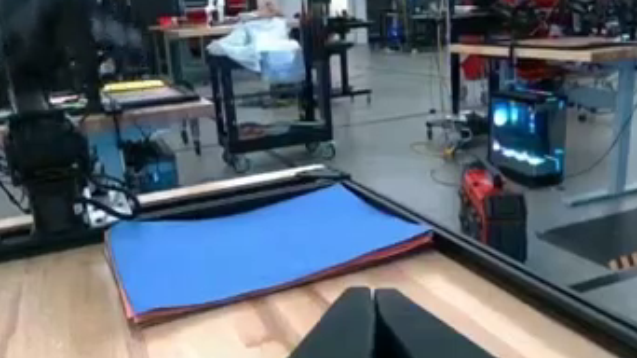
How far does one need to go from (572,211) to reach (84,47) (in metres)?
3.391

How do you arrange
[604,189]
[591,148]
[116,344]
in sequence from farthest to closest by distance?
[591,148] > [604,189] > [116,344]

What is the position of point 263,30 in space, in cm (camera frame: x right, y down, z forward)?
(-41.6, -110.8, 467.4)

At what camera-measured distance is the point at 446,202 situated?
3692mm

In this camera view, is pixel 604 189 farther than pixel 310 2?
No

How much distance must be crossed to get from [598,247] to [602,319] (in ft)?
9.249

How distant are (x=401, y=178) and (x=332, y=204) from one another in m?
3.513

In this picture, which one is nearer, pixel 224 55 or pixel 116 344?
pixel 116 344

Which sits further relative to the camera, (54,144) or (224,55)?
(224,55)

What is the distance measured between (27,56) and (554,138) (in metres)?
3.763

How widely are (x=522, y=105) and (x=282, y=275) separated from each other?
12.081ft

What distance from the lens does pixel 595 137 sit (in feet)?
15.200

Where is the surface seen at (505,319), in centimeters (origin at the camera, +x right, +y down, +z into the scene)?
(14.8, 11.2, 47.4)

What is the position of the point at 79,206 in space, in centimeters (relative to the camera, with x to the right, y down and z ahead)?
(-28.9, 3.3, 73.0)

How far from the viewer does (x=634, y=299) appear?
2479 mm

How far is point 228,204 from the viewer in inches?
31.06

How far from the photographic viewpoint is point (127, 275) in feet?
1.942

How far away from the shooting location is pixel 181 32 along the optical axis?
4793 millimetres

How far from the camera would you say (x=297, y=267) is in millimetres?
594

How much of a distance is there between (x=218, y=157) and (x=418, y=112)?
2.087m

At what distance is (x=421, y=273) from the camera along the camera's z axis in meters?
0.572

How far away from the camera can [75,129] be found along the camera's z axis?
0.704 m

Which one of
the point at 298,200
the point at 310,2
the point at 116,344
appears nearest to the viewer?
the point at 116,344
